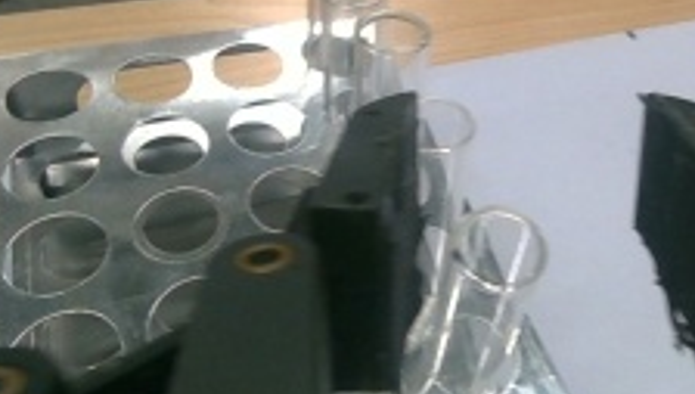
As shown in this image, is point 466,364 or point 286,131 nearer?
point 466,364

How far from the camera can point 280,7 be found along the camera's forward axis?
344mm

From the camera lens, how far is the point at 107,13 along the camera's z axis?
33.5cm

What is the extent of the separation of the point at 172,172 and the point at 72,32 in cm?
19.9

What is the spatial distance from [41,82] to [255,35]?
0.05m

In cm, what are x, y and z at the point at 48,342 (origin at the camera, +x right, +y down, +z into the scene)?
(-5.3, 2.6, 13.4)

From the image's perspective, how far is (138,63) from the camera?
0.595ft

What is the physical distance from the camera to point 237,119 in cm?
16.9

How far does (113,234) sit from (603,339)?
15.1cm

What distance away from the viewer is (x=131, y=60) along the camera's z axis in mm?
180

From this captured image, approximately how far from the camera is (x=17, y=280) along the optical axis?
0.466 feet

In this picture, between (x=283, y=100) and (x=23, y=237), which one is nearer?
(x=23, y=237)

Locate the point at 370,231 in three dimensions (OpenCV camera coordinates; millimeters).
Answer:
(3, 4, 76)

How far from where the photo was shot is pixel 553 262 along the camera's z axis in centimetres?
23.2

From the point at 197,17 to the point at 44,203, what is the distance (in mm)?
205

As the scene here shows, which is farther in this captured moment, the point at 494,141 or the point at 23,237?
the point at 494,141

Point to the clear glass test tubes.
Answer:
(488,286)

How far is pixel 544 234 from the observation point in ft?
0.79
